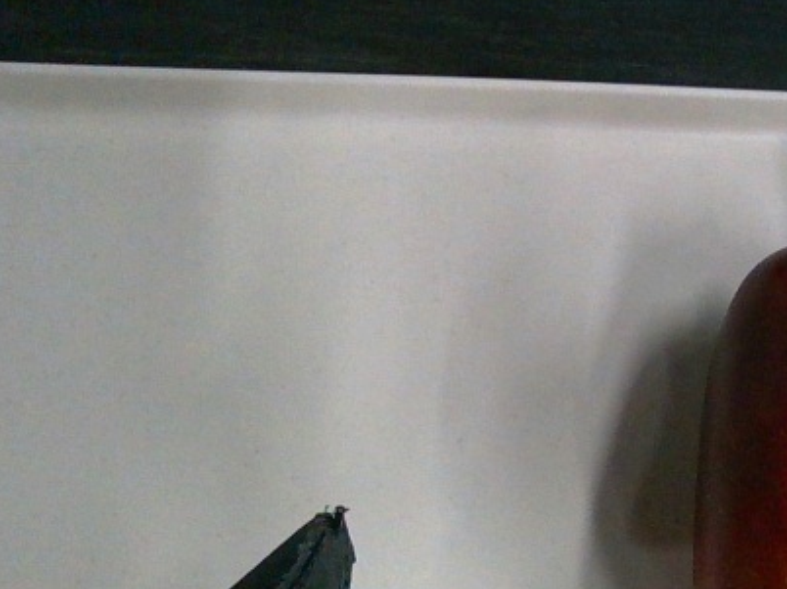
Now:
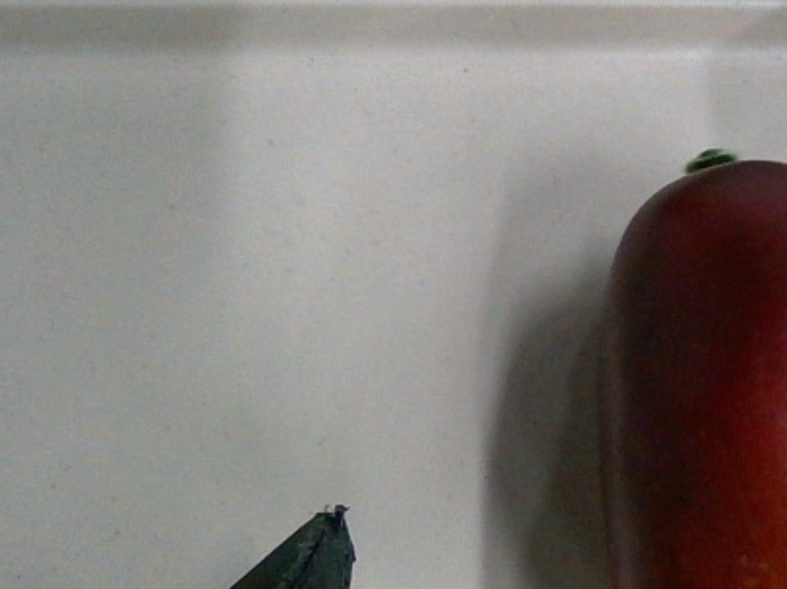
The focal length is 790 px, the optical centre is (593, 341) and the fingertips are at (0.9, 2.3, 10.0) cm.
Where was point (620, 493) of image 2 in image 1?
[713, 474]
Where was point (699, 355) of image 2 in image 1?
out of view
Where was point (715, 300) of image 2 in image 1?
out of view
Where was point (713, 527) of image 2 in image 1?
[779, 503]
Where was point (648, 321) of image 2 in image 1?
[751, 354]
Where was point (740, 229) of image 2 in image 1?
out of view
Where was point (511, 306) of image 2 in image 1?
[624, 333]
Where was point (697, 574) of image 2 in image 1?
[763, 536]
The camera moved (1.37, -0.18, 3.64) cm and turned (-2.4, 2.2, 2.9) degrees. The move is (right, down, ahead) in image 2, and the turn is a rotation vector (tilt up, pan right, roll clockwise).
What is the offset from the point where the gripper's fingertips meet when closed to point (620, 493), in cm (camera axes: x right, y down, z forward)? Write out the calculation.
Same point in image 1: (713, 474)
Lens distortion: small
Corrected for the turn = (713, 474) rotated by (2.4, -2.2, -2.9) degrees = (687, 434)
Shift in x = 687 - 620 = 67 px
Pixels from centre = 687 - 593 = 94 px
Depth = (focal length × move right - pixels from centre × move ahead) / shift = (790 × 1.37 - 94 × 3.64) / 67 = (1082.3 - 342.16) / 67 = 740.14 / 67 = 11.0 cm
Right of the camera = (x - centre x) × depth / focal length = (620 - 593) × 11.0 / 790 = 0.4 cm
Down from the camera = (y - centre y) × depth / focal length = (493 - 341) × 11.0 / 790 = 2.1 cm
From the fingertips = (right, down, depth) - fingertips = (0.4, 2.1, 11.0) - (0.9, 2.3, 10.0) = (-0.5, -0.2, 1.0) cm
If I closed now, would that point be between the fingertips? maybe
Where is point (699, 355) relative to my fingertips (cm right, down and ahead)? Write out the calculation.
Same point in image 1: out of view, so can't triangulate
Depth ≈ 10.4 cm
Right of the camera = (x - centre x) × depth / focal length = (699 - 593) × 10.4 / 790 = 1.4 cm
Down from the camera = (y - centre y) × depth / focal length = (355 - 341) × 10.4 / 790 = 0.2 cm
From the fingertips = (right, down, depth) - fingertips = (1.4, 0.2, 10.4) - (0.9, 2.3, 10.0) = (0.5, -2.1, 0.4) cm
If I closed now, would that point be between the fingertips? maybe
